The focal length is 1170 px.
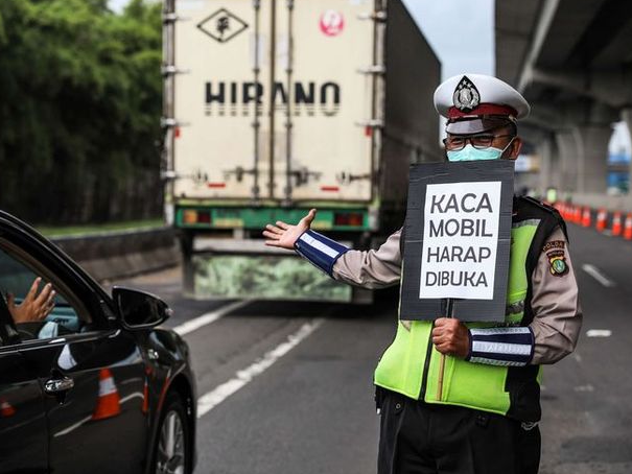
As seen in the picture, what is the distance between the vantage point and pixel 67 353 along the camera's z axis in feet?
13.4

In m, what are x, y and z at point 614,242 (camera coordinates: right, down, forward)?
(7.58, 0.15, 29.71)

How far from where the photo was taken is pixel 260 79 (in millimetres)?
12604

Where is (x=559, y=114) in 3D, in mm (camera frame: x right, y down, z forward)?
(16427, -8285, 79061)

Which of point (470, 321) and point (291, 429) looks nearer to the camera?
point (470, 321)

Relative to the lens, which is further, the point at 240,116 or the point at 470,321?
the point at 240,116

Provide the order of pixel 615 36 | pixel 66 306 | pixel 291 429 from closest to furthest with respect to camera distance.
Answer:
1. pixel 66 306
2. pixel 291 429
3. pixel 615 36

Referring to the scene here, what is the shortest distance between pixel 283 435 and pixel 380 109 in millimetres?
5765

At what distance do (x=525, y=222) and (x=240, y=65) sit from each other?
31.5 feet

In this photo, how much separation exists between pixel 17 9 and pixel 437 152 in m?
20.2

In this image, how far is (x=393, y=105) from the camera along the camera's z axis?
45.2ft

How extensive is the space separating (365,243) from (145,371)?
8127mm

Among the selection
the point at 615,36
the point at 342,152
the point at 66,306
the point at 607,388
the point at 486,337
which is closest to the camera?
the point at 486,337

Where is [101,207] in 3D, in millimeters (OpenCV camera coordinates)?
(-9275, -1290, 50587)

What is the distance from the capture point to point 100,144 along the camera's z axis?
4693cm

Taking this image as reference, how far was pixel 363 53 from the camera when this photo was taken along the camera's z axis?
12.4m

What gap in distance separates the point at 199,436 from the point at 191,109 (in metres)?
6.15

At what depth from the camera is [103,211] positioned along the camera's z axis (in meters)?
50.7

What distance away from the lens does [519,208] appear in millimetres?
3333

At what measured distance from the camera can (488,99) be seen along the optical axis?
10.8 ft

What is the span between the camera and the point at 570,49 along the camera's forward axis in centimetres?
4445

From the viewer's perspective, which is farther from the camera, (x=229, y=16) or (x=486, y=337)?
(x=229, y=16)

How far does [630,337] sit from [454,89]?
30.3 ft
